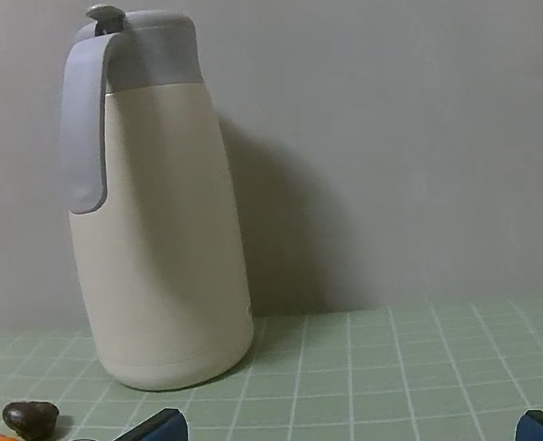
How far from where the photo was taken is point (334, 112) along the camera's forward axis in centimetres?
44.3

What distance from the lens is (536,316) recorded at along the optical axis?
0.385 metres

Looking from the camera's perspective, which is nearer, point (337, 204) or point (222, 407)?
point (222, 407)

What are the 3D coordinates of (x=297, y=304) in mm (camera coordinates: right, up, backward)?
(24, -81, -480)

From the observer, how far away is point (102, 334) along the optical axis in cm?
35.2

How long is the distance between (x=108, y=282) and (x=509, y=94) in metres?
0.369

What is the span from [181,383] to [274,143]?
0.227m

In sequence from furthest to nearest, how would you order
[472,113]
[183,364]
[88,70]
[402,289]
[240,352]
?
[402,289] > [472,113] > [240,352] > [183,364] > [88,70]

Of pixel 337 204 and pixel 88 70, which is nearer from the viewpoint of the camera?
pixel 88 70

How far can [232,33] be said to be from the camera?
1.460 ft

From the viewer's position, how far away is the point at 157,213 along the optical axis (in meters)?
0.319

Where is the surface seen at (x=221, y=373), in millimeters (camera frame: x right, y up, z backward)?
(-39, -113, -363)

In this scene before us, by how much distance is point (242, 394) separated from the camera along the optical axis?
33.0cm

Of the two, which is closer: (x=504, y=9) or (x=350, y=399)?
(x=350, y=399)

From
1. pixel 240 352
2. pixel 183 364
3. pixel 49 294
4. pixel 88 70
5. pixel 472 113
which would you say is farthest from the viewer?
pixel 49 294

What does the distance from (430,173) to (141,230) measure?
0.853ft

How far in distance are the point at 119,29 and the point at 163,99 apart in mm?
58

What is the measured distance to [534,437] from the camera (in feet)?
0.338

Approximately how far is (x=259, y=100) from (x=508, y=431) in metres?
0.342

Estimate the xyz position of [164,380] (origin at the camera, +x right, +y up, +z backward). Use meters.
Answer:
(-0.079, -0.111, -0.340)

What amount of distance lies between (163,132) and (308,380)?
0.195 metres

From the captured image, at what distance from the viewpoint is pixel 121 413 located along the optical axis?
1.058 ft

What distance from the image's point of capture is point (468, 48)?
0.411 meters
